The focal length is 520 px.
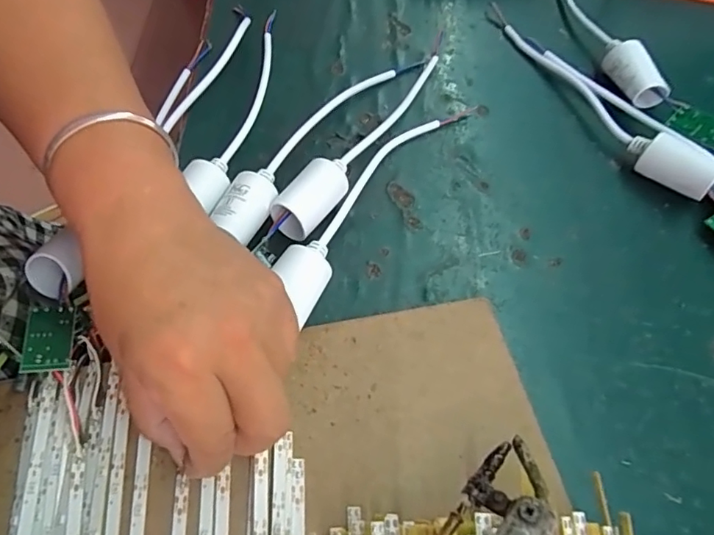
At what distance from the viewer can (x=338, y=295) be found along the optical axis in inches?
11.24

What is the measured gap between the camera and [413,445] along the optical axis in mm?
249

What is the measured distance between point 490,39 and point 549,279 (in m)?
0.205

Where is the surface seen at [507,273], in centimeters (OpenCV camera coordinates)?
(8.5, 0.4, 30.4)

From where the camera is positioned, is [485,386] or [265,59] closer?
[485,386]

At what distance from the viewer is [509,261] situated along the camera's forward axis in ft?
1.015

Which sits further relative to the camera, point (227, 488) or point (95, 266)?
point (227, 488)

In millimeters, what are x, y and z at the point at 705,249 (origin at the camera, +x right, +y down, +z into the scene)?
(210, -11, 332)

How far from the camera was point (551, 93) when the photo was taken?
38.3cm

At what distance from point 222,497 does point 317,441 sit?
0.050m

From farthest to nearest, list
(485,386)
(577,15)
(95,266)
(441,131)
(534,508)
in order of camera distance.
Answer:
(577,15)
(441,131)
(485,386)
(95,266)
(534,508)

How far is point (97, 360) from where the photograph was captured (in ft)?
0.806

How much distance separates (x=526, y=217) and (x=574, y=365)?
9.4cm

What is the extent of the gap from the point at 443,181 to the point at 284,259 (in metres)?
0.124

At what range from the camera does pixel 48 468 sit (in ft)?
0.721

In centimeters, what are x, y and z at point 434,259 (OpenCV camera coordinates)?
(4.5, -0.5, 30.4)

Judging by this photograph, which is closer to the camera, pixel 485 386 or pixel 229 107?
pixel 485 386

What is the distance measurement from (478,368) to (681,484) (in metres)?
0.106

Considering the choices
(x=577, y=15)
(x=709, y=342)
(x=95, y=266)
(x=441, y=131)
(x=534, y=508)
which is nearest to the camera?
(x=534, y=508)

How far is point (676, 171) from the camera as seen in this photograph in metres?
0.337

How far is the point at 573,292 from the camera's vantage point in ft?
0.999

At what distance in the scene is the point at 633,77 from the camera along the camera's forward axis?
367 mm

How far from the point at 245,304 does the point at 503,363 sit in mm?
143
